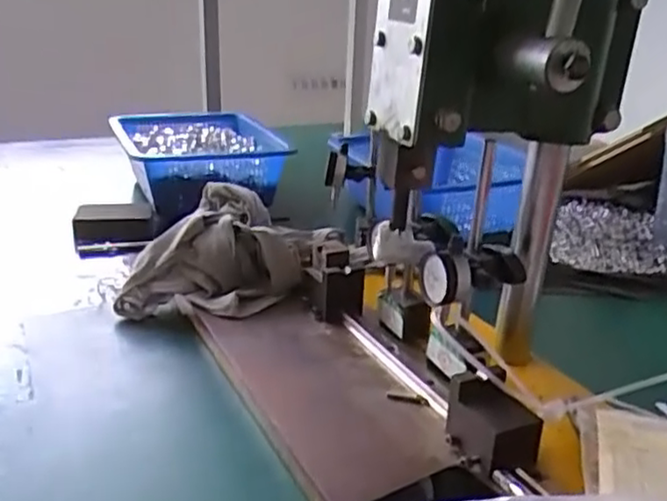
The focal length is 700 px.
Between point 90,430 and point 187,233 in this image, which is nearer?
point 90,430

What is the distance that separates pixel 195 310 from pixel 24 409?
19.9 cm

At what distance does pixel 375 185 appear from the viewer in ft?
2.651

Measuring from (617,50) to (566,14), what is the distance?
0.418 feet

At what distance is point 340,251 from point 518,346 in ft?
0.615

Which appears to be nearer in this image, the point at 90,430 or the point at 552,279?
the point at 90,430

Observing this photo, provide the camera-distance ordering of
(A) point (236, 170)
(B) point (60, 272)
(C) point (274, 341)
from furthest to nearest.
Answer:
(B) point (60, 272)
(A) point (236, 170)
(C) point (274, 341)

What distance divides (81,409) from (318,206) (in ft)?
1.779

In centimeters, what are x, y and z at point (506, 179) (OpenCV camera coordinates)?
(20.3, -8.3, 82.5)

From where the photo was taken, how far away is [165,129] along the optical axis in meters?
1.170

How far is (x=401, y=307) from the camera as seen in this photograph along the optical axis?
62.7 cm

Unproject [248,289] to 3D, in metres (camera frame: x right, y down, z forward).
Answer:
(-0.085, 0.039, 0.709)

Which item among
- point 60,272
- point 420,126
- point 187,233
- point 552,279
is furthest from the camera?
point 60,272

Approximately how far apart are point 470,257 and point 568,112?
126mm

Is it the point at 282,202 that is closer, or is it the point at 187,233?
the point at 187,233

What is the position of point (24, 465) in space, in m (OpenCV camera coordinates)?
(-0.218, 0.151, 0.497)

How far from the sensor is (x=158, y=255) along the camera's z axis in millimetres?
720

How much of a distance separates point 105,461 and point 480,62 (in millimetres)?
381

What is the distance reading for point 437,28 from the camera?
434 mm

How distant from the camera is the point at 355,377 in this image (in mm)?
562

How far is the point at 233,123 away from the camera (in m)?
1.178

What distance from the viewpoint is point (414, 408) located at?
0.533m

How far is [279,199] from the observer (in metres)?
1.029
